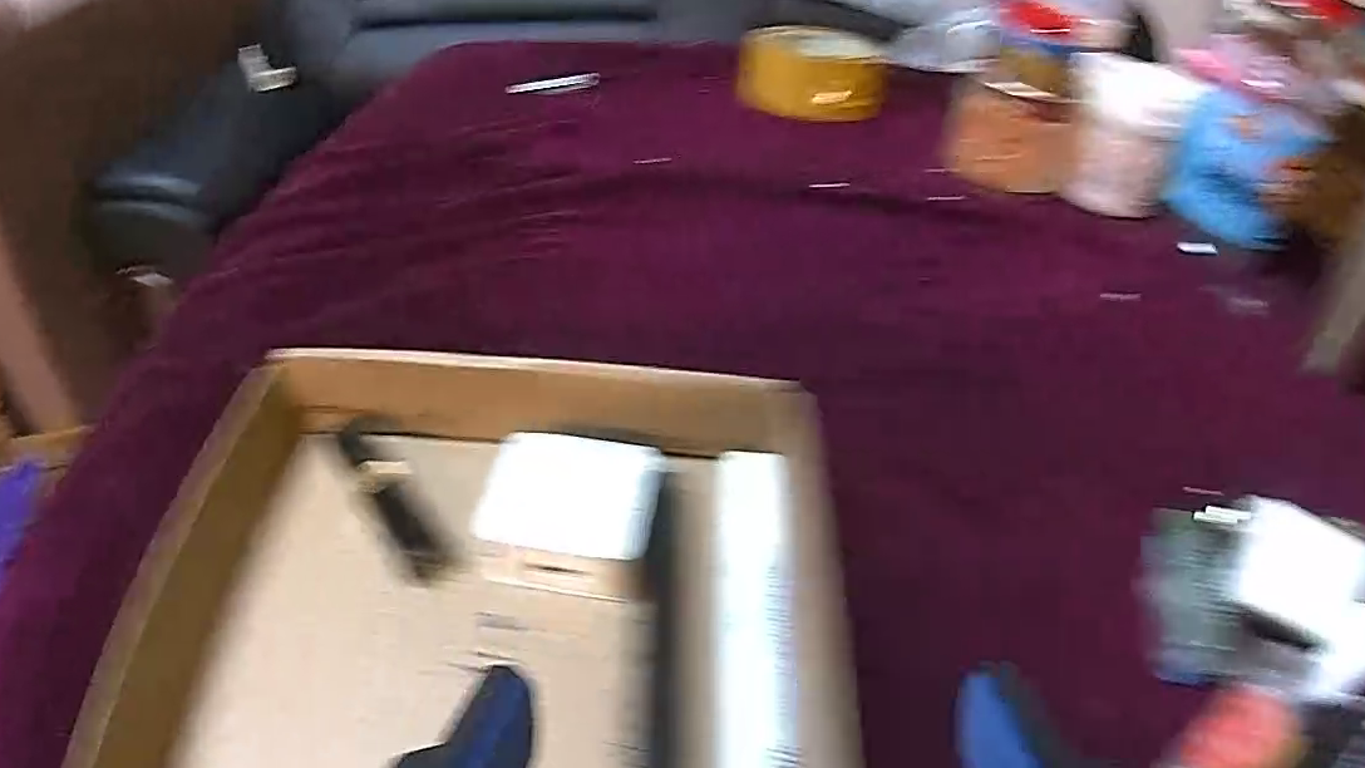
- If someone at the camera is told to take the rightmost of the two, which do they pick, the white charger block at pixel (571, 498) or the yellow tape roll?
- the yellow tape roll
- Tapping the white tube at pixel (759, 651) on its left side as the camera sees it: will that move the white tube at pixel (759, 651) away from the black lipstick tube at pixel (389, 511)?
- yes
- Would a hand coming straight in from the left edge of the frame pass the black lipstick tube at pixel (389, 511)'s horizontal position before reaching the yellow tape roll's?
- yes
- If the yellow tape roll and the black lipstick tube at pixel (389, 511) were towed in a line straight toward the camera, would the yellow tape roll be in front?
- no
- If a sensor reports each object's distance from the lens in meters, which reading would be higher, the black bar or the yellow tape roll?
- the yellow tape roll
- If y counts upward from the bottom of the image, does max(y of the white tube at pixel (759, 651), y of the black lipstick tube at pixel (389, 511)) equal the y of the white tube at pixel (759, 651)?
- no
